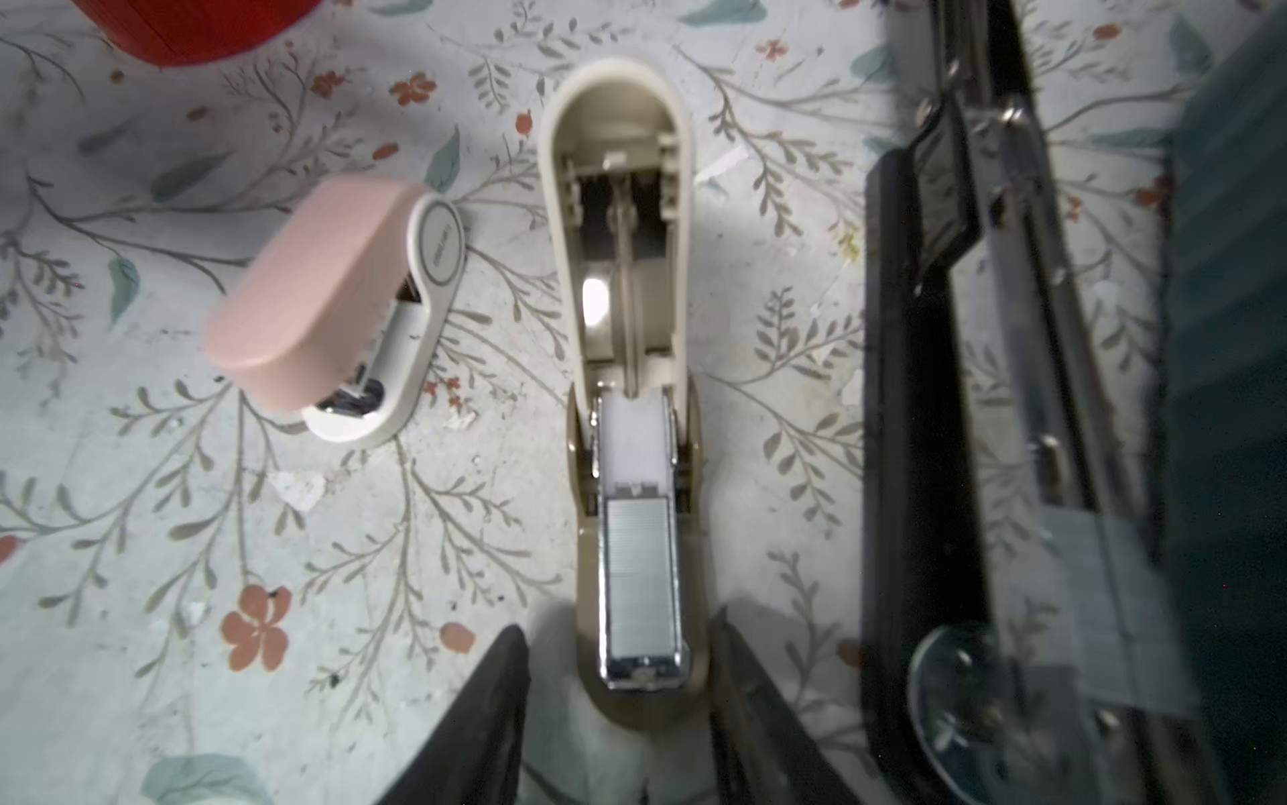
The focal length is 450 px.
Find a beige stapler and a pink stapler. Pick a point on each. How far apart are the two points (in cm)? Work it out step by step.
Beige stapler: at (627, 334), depth ≈ 8.6 cm
Pink stapler: at (327, 292), depth ≈ 9.3 cm
Difference across the image ≈ 6.2 cm
Depth difference = 9.3 - 8.6 = 0.7 cm
Straight-line distance = √(difference across the image² + depth difference²) = √(6.2² + 0.7²) = 6.2 cm
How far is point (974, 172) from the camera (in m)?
0.100
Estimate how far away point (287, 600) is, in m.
0.108
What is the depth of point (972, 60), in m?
0.116
